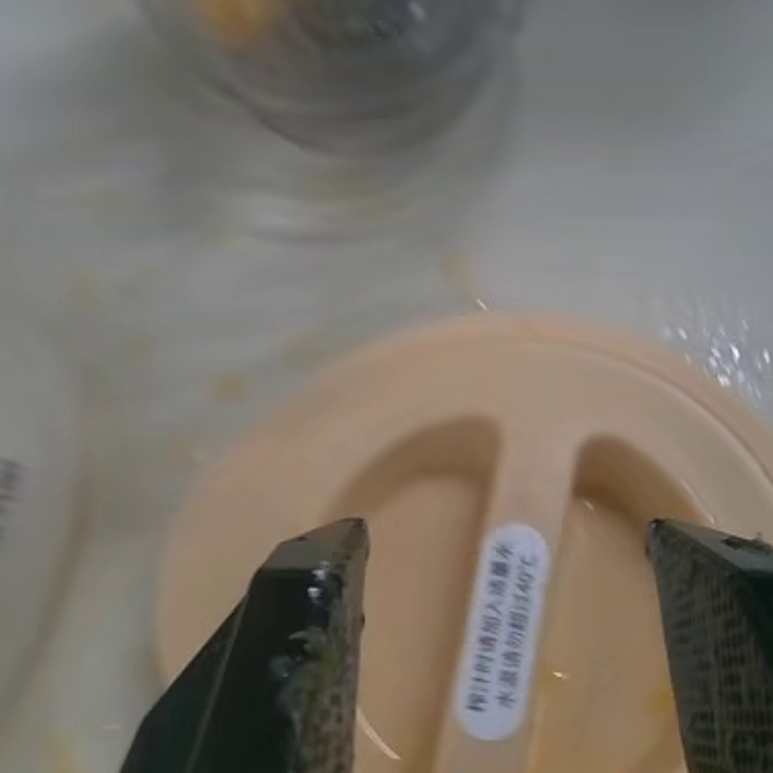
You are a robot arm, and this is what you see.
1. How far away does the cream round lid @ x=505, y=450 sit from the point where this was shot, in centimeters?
Maybe 14.8 cm.
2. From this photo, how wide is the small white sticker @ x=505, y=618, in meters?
Probably around 0.012 m.
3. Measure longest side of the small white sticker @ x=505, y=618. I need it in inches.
1.4 in, roughly.
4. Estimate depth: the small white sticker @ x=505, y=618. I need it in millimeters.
It's roughly 137 mm from the lens.
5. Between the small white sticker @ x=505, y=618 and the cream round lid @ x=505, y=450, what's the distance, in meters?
0.031 m
